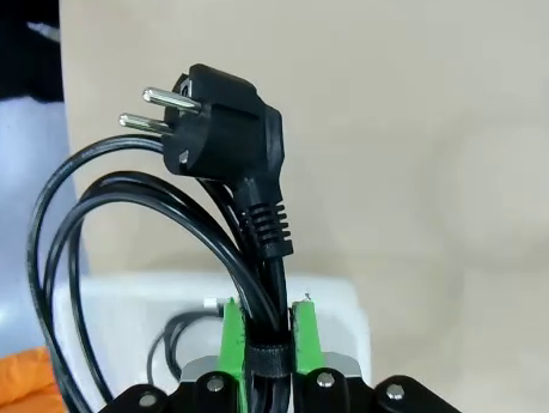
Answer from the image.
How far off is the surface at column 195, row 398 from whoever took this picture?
0.099 m
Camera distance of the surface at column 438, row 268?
0.409 m
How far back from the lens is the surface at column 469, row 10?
0.356 m
